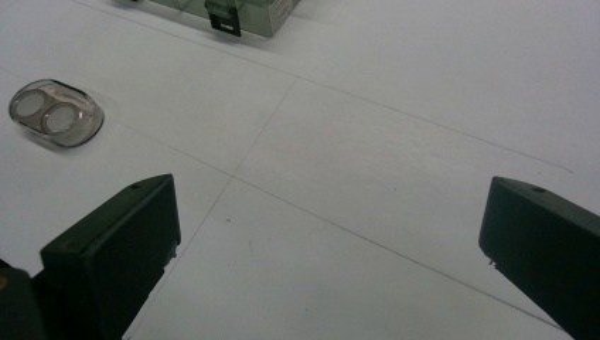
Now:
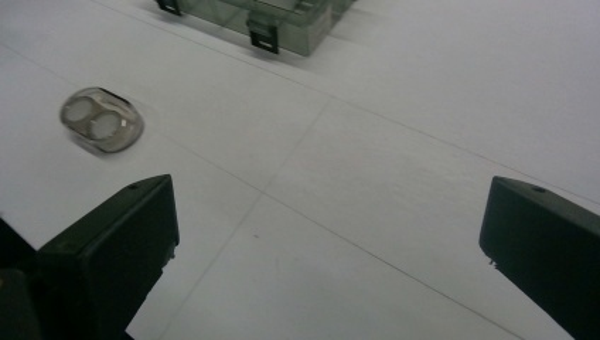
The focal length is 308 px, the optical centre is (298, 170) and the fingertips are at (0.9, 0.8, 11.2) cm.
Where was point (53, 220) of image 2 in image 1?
[10, 221]
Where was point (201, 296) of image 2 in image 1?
[176, 284]
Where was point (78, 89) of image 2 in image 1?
[28, 82]
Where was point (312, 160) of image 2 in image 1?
[280, 141]
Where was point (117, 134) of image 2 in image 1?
[74, 127]
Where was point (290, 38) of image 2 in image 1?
[252, 20]
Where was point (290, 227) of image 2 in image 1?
[262, 208]
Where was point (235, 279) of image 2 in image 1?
[209, 264]
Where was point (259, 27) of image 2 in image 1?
[218, 9]
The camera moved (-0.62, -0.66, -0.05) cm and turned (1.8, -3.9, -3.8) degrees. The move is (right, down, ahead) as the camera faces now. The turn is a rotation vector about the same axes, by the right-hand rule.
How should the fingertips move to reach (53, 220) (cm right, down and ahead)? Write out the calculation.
In image 1: (10, 221)
Lens distortion: small
With the camera's turn undone = (10, 221) rotated by (-1.8, 3.9, 3.8) degrees = (43, 210)
Shift in x = 43 - 53 = -10 px
Pixels from centre = 43 - 298 = -255 px
Depth = (focal length × move right - pixels from centre × move ahead) / shift = (308 × (-0.62) - (-255) × (-0.05)) / (-10) = (-190.96 - 12.75) / (-10) = -203.71 / (-10) = 20.4 cm
Right of the camera ≈ -16.5 cm
Down from the camera ≈ 3.3 cm
From the fingertips = (right, down, depth) - fingertips = (-16.5, 3.3, 20.4) - (0.9, 0.8, 11.2) = (-17.4, 2.5, 9.2) cm
Would closing now pinch that exact spot? no
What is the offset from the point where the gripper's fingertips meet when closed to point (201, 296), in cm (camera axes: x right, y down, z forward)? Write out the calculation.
In image 1: (176, 284)
Lens distortion: small, but the point shifts too little to triangulate reliably
Estimated depth ≈ 17.6 cm
Right of the camera = (x - centre x) × depth / focal length = (201 - 298) × 17.6 / 308 = -5.5 cm
Down from the camera = (y - centre y) × depth / focal length = (296 - 170) × 17.6 / 308 = 7.2 cm
From the fingertips = (right, down, depth) - fingertips = (-5.5, 7.2, 17.6) - (0.9, 0.8, 11.2) = (-6.4, 6.4, 6.4) cm
Would closing now pinch that exact spot? no
